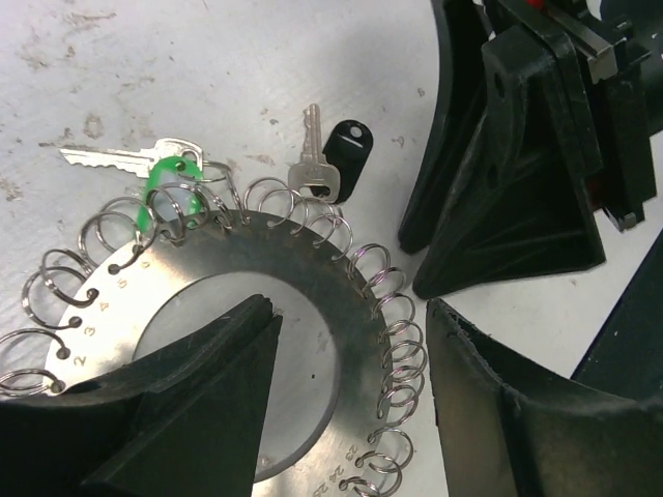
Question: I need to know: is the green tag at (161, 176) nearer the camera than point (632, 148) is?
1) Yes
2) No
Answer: 2)

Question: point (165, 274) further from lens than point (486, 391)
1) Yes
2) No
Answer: 1)

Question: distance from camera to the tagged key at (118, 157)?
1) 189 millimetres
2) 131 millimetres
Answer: 1)

